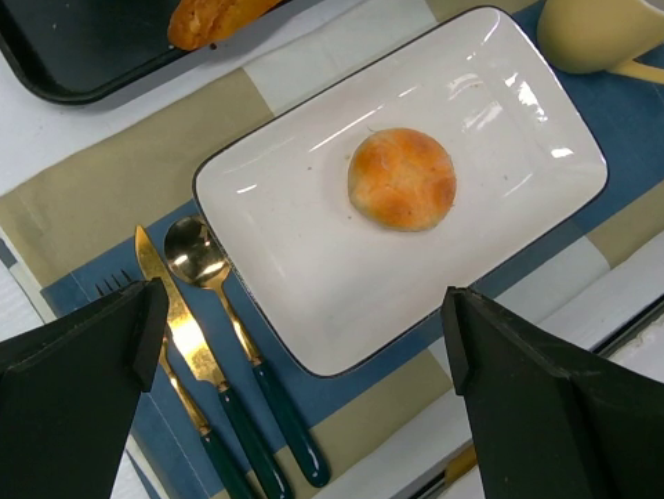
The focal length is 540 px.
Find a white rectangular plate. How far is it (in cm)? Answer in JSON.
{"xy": [296, 232], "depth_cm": 34.7}
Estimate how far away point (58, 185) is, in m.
0.333
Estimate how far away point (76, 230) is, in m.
0.331
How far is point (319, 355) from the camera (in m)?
0.324
